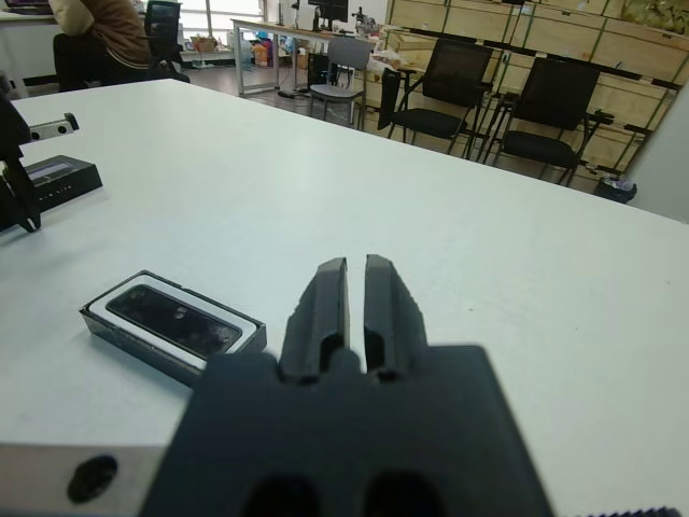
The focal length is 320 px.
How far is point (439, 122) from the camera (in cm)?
214.2
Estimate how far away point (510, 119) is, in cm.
222.4
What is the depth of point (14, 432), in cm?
15.5
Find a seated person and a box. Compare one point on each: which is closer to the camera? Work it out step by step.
Seated person: at (102, 32), depth ≈ 178.6 cm
Box: at (109, 324), depth ≈ 19.2 cm
Compare the depths: 19.2 < 178.6
Closer: box
